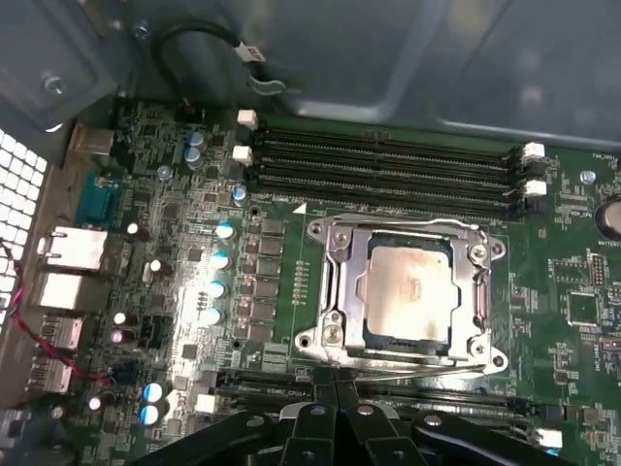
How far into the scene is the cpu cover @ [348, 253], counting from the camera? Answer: 19.1cm
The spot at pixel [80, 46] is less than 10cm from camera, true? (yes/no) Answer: no
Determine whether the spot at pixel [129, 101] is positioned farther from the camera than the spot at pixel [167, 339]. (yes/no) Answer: yes
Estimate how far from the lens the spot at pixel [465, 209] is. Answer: 20.0cm
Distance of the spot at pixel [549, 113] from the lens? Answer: 18.9cm
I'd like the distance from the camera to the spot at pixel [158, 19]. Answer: 15.5cm
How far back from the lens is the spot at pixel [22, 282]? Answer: 15.2cm
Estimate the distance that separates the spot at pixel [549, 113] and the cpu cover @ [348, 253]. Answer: 12.2cm
